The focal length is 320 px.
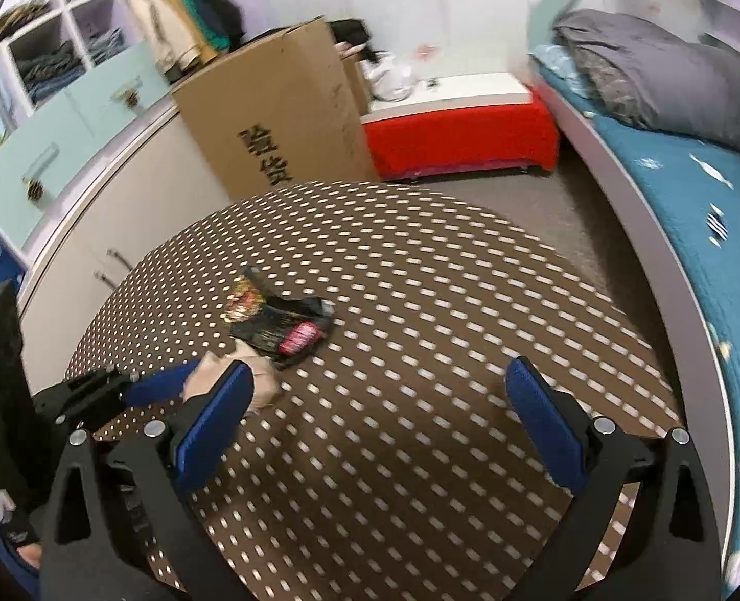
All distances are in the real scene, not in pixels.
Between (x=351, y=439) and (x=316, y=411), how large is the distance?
2.5 centimetres

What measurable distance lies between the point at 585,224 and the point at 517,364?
118.5cm

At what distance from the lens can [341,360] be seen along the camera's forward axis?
16.8 cm

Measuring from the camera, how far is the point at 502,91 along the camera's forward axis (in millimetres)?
935

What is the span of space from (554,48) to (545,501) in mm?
1486

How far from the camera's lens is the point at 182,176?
2.585ft

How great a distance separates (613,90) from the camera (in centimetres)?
55.0

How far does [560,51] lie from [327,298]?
1.399 m

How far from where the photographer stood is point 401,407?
14.5 cm

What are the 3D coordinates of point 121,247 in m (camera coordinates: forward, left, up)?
(0.603, 0.628, 0.114)

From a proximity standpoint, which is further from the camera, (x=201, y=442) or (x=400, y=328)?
(x=400, y=328)

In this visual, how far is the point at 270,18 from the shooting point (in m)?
0.903

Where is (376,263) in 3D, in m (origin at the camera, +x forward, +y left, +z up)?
(0.199, -0.004, 0.024)

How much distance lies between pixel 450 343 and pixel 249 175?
3.197 ft

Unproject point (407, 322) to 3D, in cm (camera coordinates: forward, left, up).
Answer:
(17.0, -2.0, -1.2)

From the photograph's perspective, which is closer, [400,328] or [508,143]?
[400,328]

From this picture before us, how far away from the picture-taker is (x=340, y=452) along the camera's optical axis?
0.461ft

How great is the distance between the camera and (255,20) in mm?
884

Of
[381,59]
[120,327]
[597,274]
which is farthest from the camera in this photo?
[381,59]

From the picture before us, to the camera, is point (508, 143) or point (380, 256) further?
point (508, 143)

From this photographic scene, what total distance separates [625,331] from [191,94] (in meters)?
1.033

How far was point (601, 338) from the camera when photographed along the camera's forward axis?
129mm

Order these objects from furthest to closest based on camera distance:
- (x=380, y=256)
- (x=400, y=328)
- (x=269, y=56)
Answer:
1. (x=269, y=56)
2. (x=380, y=256)
3. (x=400, y=328)
